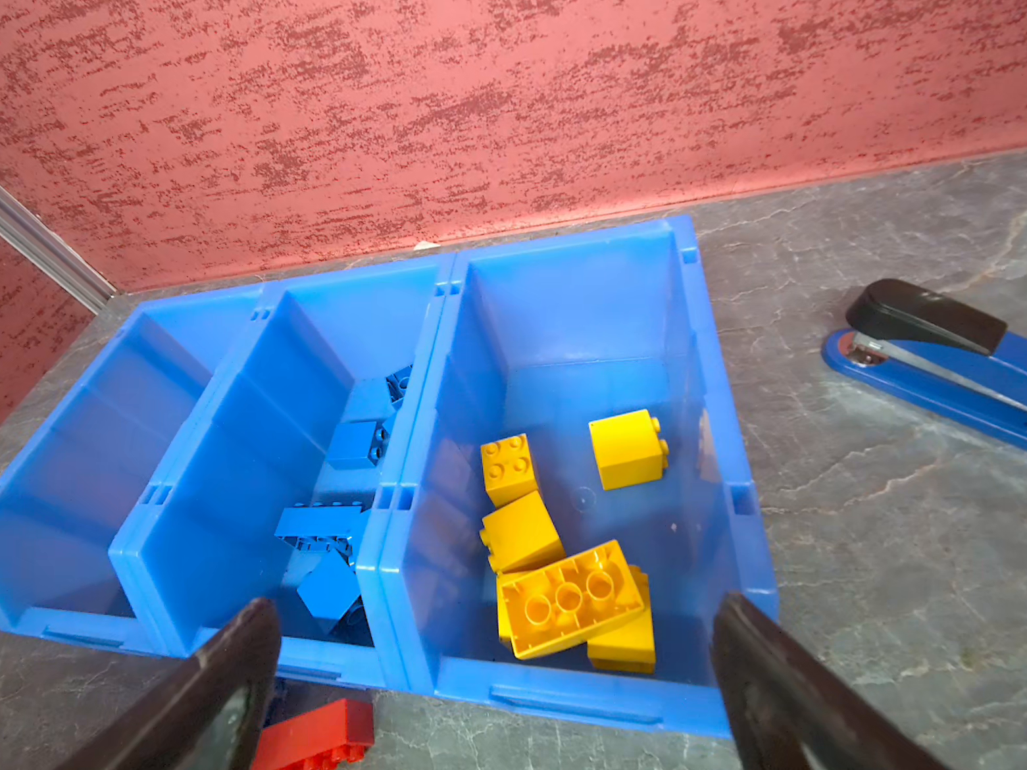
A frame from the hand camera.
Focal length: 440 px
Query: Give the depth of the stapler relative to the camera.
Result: Around 256 mm
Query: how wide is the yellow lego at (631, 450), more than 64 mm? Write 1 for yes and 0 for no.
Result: 0
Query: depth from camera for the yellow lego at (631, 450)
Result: Around 275 mm
